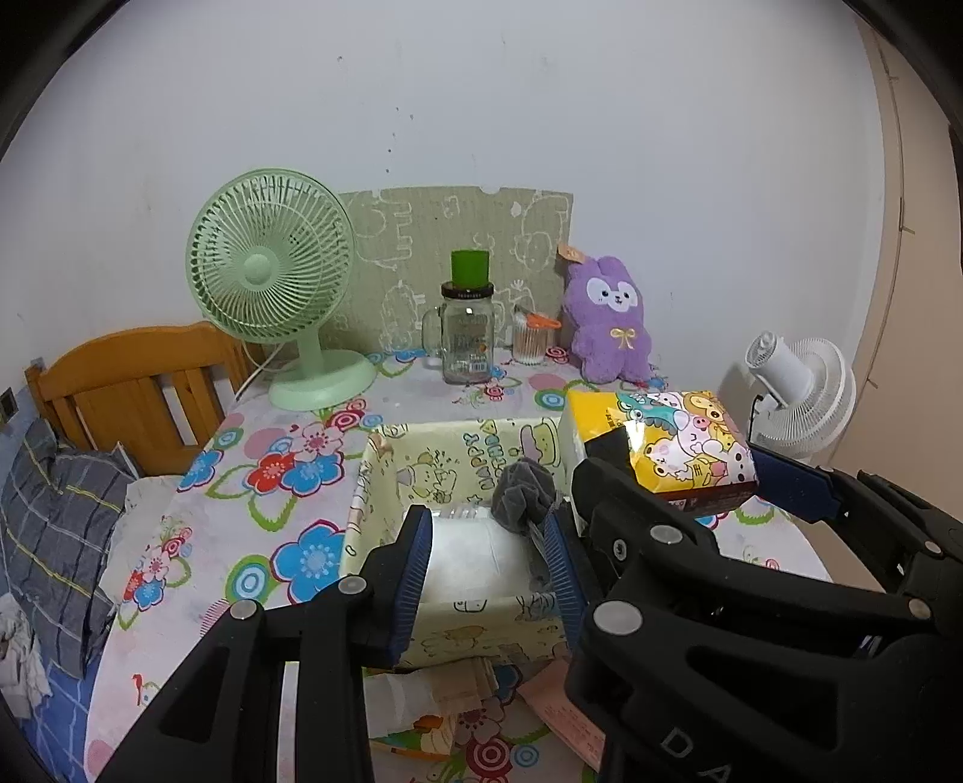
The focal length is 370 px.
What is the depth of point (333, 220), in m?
0.337
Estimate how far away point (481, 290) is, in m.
0.475
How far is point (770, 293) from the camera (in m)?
0.658
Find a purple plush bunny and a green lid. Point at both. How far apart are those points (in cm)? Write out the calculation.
Purple plush bunny: pixel (603, 303), depth ≈ 53.8 cm
Green lid: pixel (469, 265), depth ≈ 46.1 cm
Difference across the image ≈ 20.6 cm
Depth difference = 53.8 - 46.1 = 7.7 cm
Straight-line distance = sqrt(difference across the image^2 + depth difference^2) = sqrt(20.6^2 + 7.7^2) = 22.0 cm
